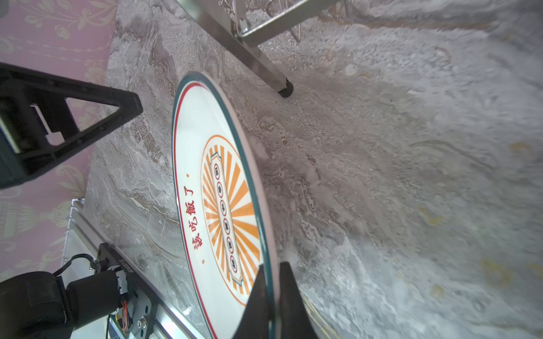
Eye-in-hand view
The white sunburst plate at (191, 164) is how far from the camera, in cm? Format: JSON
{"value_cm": 19.3}
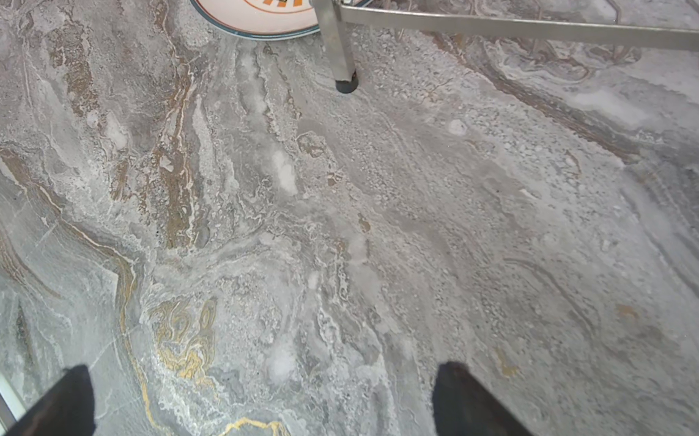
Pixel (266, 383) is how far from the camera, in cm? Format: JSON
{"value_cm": 25.5}
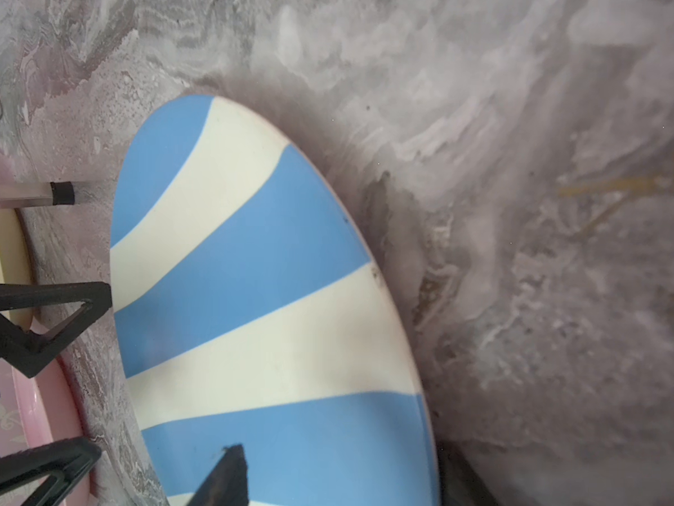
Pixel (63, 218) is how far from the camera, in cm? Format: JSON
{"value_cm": 30.8}
